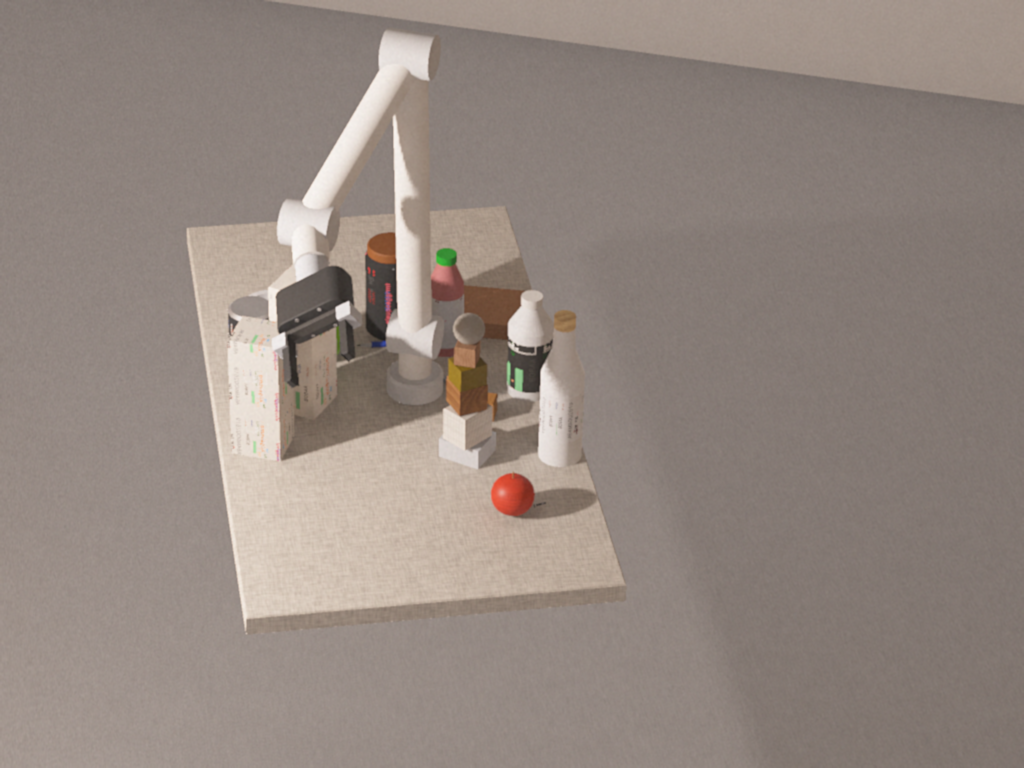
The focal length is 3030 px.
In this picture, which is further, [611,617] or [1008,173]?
[1008,173]

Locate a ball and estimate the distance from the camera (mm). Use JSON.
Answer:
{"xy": [469, 328], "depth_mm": 4083}

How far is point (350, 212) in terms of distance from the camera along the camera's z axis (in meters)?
6.02

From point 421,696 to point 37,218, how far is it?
1.63 m

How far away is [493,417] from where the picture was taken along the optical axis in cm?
428.2

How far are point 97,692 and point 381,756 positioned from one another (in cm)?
47.7

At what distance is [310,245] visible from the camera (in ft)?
12.96

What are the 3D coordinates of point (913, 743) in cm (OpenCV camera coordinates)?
(63.0, 56.4, 474.6)

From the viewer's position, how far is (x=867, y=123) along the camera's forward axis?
20.878ft

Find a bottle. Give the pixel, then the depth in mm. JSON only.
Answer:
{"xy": [528, 347], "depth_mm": 4278}

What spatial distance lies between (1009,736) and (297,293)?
4.989 ft

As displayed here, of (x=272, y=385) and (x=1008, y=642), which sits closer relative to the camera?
(x=272, y=385)

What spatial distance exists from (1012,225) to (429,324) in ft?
6.92

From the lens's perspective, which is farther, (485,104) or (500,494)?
(485,104)

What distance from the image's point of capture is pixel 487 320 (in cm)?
445.4

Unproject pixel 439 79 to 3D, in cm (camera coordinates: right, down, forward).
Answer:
(-15.5, -65.2, 648.0)

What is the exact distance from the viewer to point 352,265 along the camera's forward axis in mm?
4620

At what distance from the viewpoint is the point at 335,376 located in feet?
14.14

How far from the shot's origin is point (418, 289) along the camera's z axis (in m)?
4.21
